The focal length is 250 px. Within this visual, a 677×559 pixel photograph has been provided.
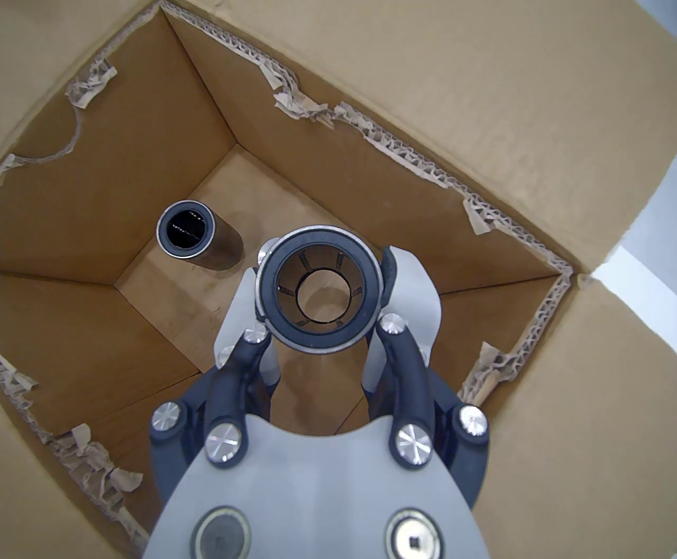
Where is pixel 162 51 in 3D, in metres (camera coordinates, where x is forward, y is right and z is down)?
(0.170, -0.119, -0.158)

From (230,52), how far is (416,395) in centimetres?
19.9

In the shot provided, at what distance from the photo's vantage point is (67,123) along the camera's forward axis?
15.3cm

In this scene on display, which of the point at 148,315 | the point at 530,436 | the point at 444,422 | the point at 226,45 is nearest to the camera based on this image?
the point at 444,422

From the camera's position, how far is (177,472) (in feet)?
0.197

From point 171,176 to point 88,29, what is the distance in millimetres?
128

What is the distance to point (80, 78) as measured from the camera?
14.4cm

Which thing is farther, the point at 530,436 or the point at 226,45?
the point at 226,45

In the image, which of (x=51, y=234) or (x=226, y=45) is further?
(x=51, y=234)

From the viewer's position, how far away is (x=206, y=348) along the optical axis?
0.851 feet

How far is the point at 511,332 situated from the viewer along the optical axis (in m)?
0.117

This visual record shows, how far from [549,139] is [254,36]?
0.524 ft

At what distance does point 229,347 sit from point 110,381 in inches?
5.93

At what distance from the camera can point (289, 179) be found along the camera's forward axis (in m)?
0.279

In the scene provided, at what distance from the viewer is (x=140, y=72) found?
6.63 inches

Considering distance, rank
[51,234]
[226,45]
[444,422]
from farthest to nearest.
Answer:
[51,234], [226,45], [444,422]

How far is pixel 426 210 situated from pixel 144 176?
0.244 metres

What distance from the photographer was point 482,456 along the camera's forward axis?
63mm

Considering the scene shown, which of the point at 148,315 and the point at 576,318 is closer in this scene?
the point at 576,318

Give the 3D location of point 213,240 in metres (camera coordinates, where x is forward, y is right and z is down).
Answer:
(0.207, -0.094, -0.023)

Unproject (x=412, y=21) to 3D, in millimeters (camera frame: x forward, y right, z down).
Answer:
(113, 41, -119)

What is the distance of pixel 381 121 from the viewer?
12.3 cm

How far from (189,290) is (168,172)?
121mm
